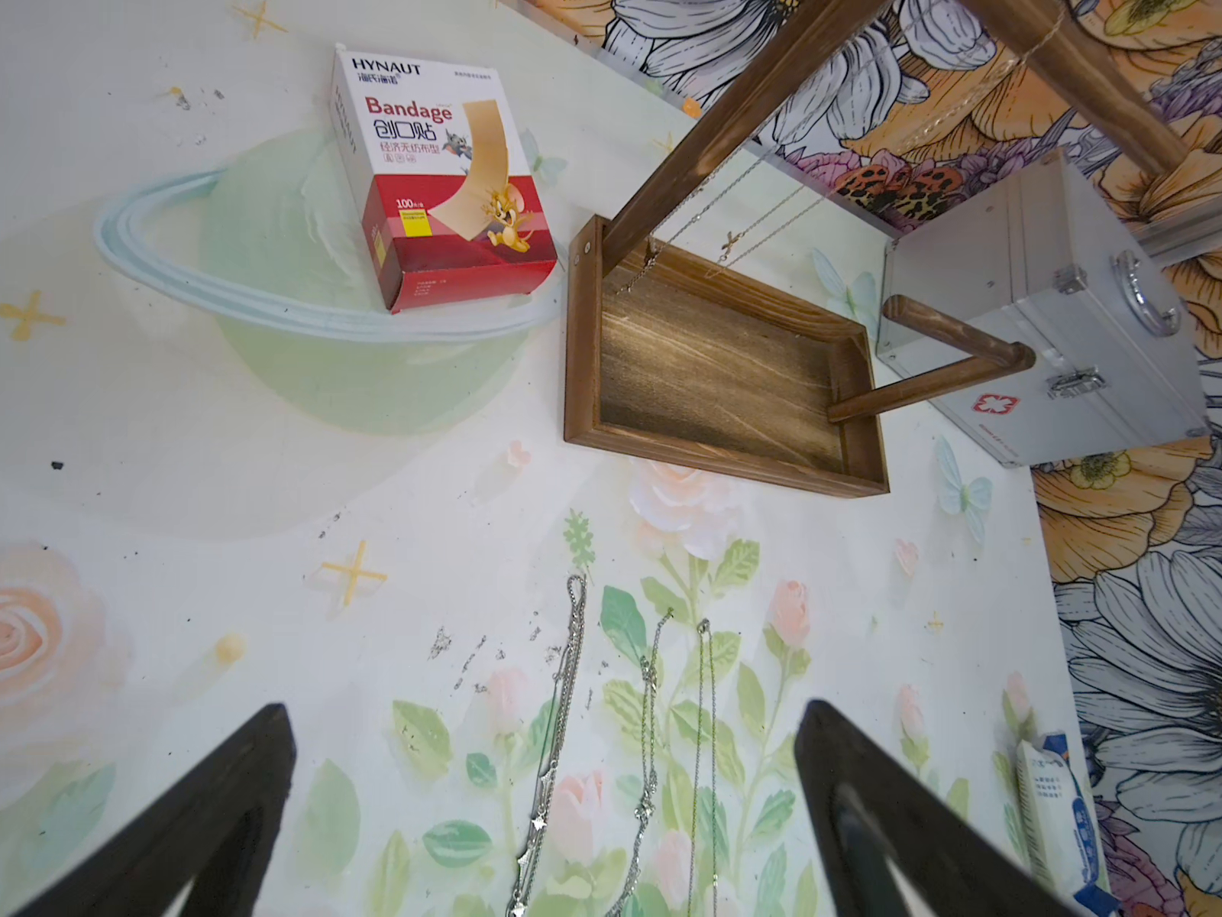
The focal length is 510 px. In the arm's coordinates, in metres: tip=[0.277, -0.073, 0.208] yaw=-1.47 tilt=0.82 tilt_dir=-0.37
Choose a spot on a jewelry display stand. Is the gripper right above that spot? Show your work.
Jewelry display stand: at (717, 374)
Where the gripper would land: (383, 634)
Error right in the picture ≈ 0.256 m
Error up in the picture ≈ 0.183 m
Picture right, in the arm's axes = (cos(yaw), sin(yaw)) = (cos(-1.47), sin(-1.47)) = (0.101, -0.995)
Picture up, in the arm's axes = (-sin(yaw), cos(yaw)) = (0.995, 0.101)
Move = error right × picture right + error up × picture up = 0.256 × (0.101, -0.995) + 0.183 × (0.995, 0.101) = (0.208, -0.236) m
New position = tip + move = (0.277, -0.073) + (0.208, -0.236) = (0.485, -0.309) m
Distance to move = √(0.208² + (-0.236)²) = 0.315 m
Lined up (within 0.02 m)? 0.315 ≥ 0.02, so no
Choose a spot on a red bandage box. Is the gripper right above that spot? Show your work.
Red bandage box: at (438, 166)
Where the gripper would land: (383, 634)
Error right in the picture ≈ 0.007 m
Error up in the picture ≈ 0.249 m
Picture right, in the arm's axes = (cos(yaw), sin(yaw)) = (cos(-1.47), sin(-1.47)) = (0.101, -0.995)
Picture up, in the arm's axes = (-sin(yaw), cos(yaw)) = (0.995, 0.101)
Move = error right × picture right + error up × picture up = 0.007 × (0.101, -0.995) + 0.249 × (0.995, 0.101) = (0.248, 0.018) m
New position = tip + move = (0.277, -0.073) + (0.248, 0.018) = (0.525, -0.055) m
Distance to move = √(0.248² + 0.018²) = 0.249 m
Lined up (within 0.02 m)? 0.249 ≥ 0.02, so no
